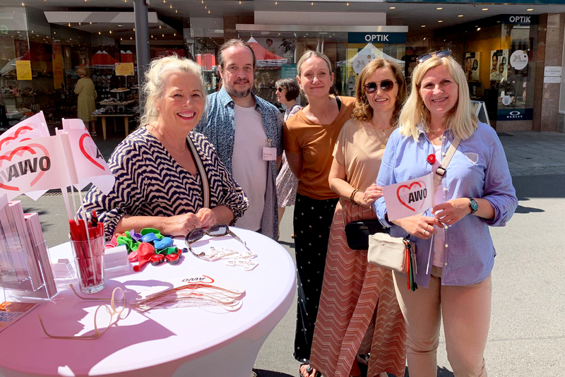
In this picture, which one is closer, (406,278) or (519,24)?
(406,278)

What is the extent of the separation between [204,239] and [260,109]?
141cm

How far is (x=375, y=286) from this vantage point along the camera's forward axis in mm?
2777

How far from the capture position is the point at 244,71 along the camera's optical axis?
3100 mm

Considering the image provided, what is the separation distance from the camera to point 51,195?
7707 millimetres

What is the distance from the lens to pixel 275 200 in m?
3.27

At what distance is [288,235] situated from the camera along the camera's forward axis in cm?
577

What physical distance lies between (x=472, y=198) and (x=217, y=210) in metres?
1.25

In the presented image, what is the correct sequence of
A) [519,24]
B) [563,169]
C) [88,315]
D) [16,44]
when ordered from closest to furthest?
[88,315] → [563,169] → [16,44] → [519,24]

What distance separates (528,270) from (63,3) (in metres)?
12.2

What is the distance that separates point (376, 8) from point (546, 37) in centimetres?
648

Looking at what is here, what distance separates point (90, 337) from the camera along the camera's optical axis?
1.31 metres

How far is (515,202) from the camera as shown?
2219 mm

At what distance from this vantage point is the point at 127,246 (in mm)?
1907

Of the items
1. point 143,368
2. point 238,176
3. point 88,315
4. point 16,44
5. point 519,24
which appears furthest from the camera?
point 519,24

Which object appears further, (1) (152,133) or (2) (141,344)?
(1) (152,133)

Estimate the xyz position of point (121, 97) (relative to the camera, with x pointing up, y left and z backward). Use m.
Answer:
(2.96, 5.26, -15.00)

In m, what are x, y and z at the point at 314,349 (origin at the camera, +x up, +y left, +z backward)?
(-1.04, -0.21, -2.96)

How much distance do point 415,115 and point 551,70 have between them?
15.4m

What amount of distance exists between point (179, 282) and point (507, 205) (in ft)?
5.03

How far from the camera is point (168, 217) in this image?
2123mm

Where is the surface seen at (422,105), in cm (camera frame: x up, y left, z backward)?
(43, -73, -240)
